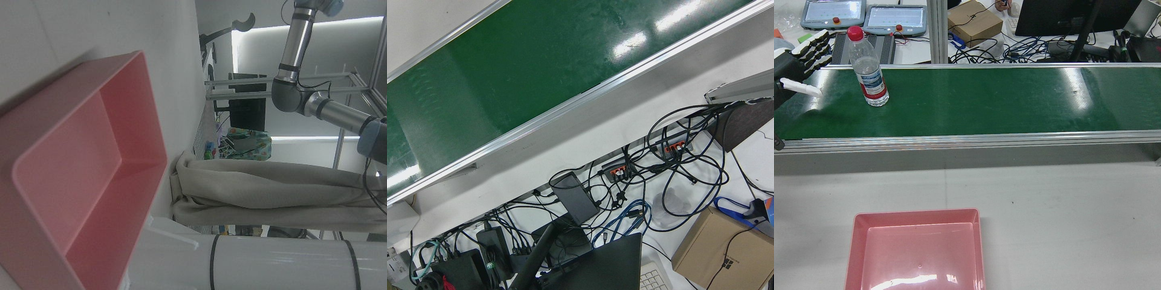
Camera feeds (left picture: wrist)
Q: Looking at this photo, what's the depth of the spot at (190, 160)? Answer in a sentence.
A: From the lens, the spot at (190, 160) is about 106.9 cm away.
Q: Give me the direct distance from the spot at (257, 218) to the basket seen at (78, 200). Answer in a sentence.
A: The segment joining the spot at (257, 218) and the basket seen at (78, 200) has a length of 63.0 cm.
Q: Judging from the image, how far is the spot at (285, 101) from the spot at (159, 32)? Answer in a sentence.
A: The vector from the spot at (285, 101) to the spot at (159, 32) has a length of 59.5 cm.
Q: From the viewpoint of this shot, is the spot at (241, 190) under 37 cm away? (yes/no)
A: No.
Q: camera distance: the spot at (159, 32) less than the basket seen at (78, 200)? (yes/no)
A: No.
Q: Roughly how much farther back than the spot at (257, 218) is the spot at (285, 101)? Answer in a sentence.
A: Depth-wise, the spot at (285, 101) exceeds the spot at (257, 218) by 24.0 cm.
